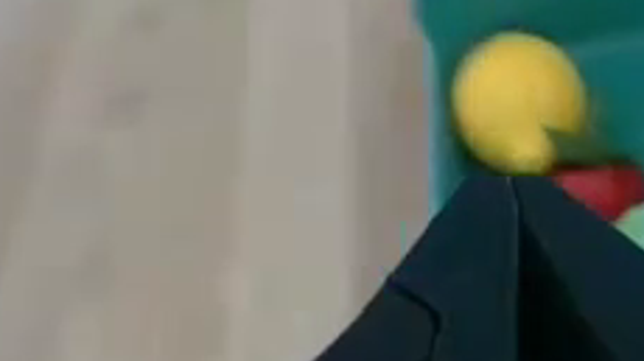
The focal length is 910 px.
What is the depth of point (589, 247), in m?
0.084
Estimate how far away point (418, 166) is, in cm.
32.1
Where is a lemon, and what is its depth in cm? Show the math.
Pixel: (519, 85)
Endpoints: (452, 103), (586, 103)
Apparent size = 586 - 452 = 134 px
Physical size ≈ 4.2 cm
Depth = focal length × physical size / apparent size = 910 × 4.2 / 134 = 28.5 cm
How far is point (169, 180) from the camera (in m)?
0.346
